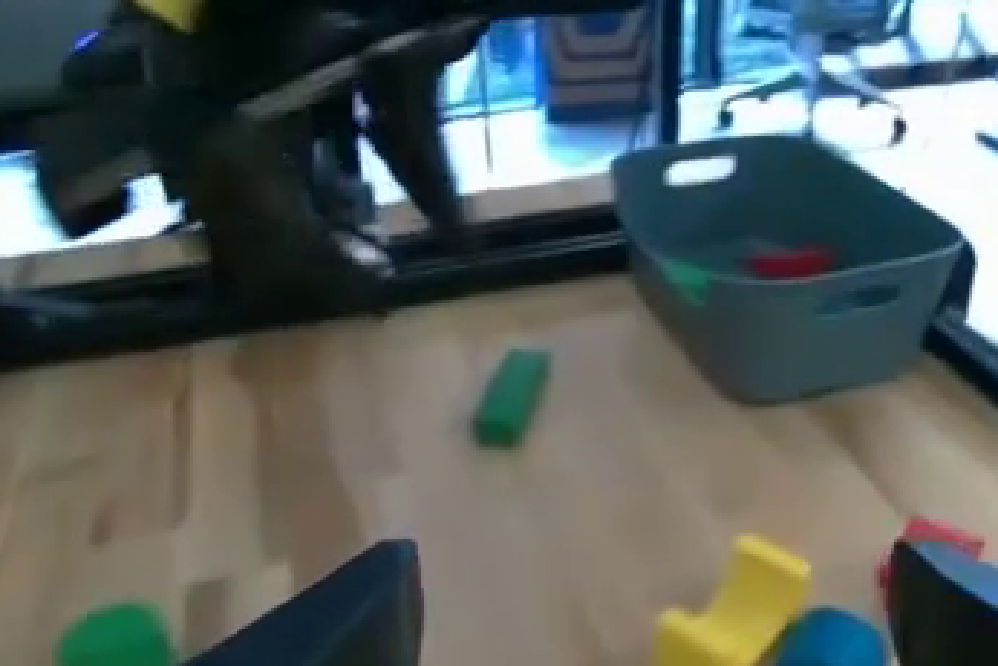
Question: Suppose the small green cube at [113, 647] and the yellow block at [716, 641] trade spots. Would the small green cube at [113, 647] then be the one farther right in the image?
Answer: yes

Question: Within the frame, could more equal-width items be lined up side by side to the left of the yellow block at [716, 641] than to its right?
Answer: yes

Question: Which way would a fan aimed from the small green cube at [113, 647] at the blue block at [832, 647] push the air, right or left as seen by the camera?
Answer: right

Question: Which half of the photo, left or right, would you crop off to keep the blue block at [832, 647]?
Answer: left

